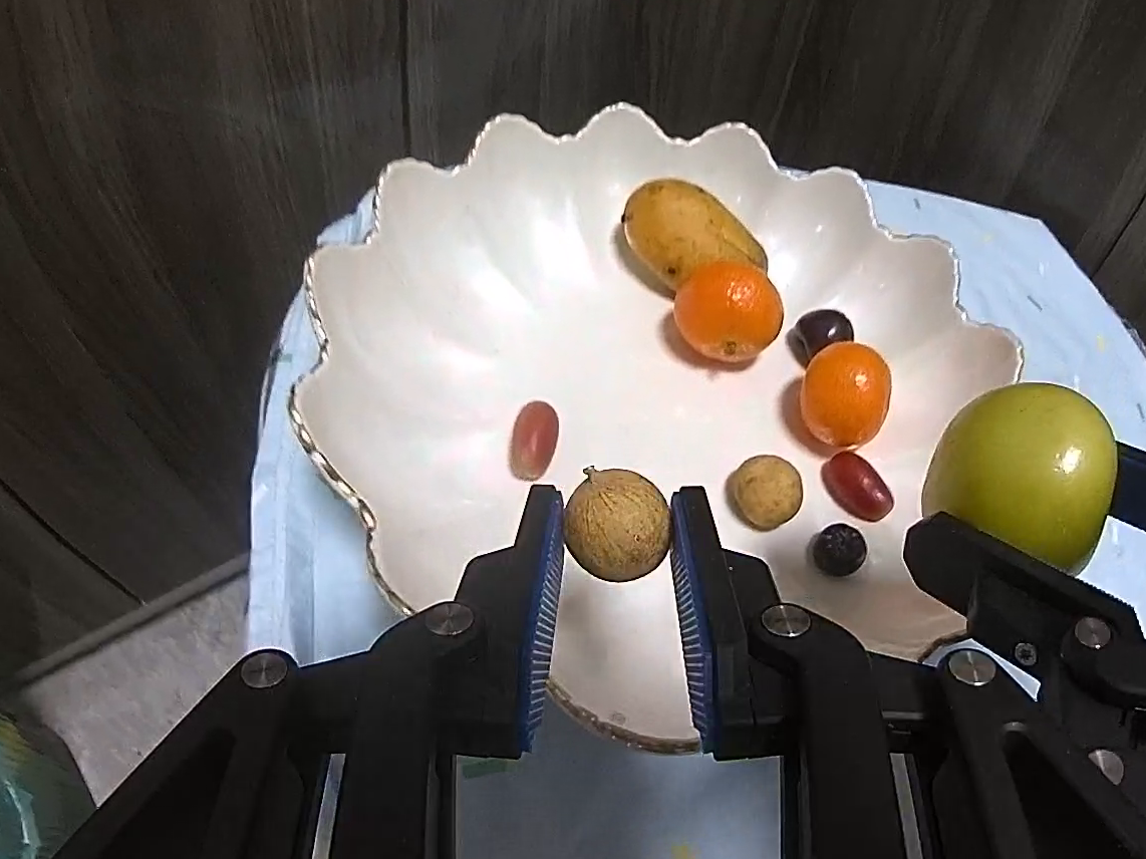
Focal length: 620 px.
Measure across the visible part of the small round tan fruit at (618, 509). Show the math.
Actual size ~ 2.2 cm
Edge pixels: (618, 469), (618, 583)
Apparent size = 583 - 469 = 114 px
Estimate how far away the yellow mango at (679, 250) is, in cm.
30.1
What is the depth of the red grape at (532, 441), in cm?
23.0
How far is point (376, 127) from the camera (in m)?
0.36
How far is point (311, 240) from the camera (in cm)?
38.0
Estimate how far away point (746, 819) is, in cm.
15.7
